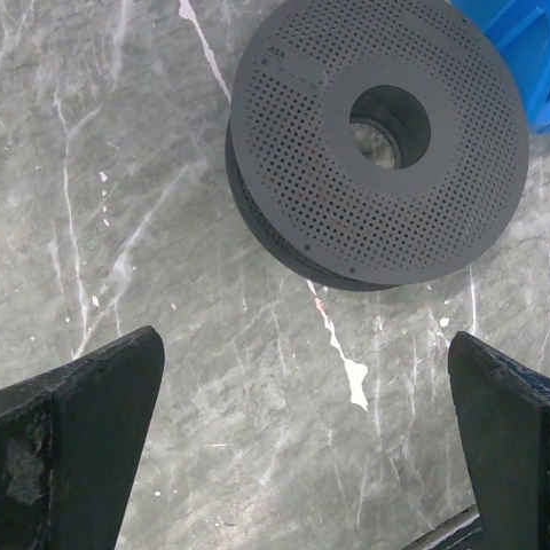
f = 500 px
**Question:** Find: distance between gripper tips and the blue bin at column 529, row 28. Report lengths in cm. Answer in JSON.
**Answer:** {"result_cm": 28.6}

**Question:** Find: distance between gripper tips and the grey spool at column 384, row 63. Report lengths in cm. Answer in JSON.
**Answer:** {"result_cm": 22.9}

